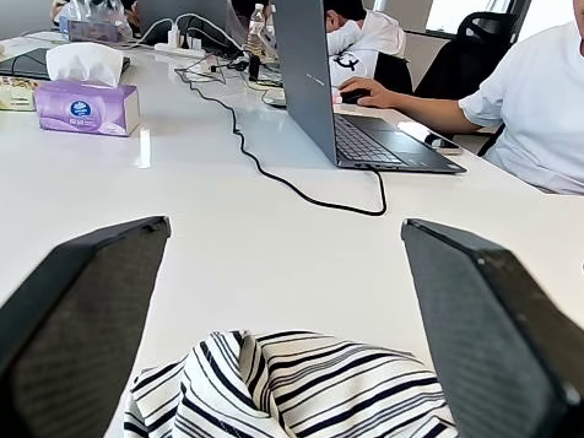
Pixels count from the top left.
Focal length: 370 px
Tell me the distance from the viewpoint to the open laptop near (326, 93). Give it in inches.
roughly 22.0 in
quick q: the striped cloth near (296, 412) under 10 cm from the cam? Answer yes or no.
no
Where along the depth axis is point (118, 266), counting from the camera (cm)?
roughly 7.5 cm
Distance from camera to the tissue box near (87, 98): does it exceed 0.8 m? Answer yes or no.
no
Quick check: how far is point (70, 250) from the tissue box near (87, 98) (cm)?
roughly 55.9 cm
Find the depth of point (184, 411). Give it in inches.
roughly 6.7 in
